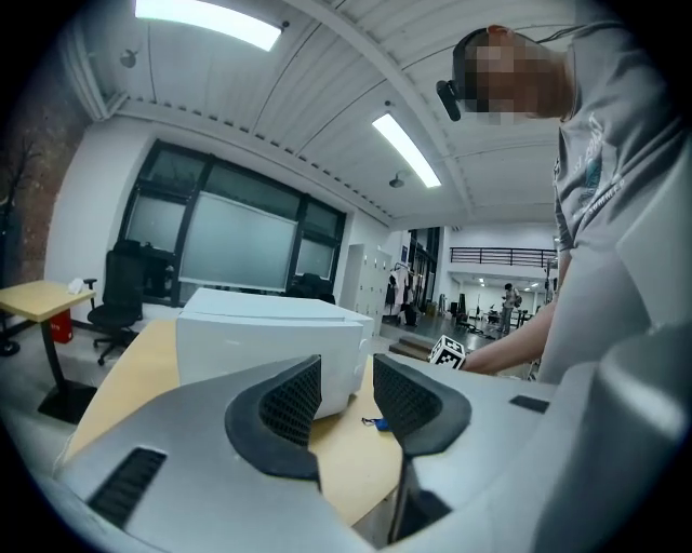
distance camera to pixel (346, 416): 1.2 feet.
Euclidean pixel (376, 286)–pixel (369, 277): 1.0 feet.
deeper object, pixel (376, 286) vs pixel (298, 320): Pixel (376, 286).
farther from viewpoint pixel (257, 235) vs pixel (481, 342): Pixel (481, 342).
